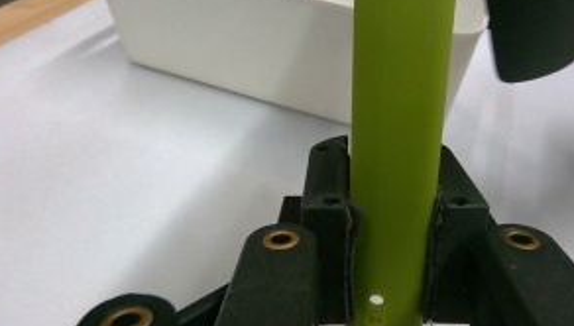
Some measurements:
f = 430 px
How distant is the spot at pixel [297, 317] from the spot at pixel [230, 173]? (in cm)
22.9 cm

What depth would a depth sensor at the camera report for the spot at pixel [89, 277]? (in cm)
23.0 cm

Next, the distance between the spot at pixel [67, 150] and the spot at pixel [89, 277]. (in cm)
10.4 cm

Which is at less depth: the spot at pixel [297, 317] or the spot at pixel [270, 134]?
the spot at pixel [297, 317]

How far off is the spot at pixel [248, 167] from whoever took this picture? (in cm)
28.6 cm

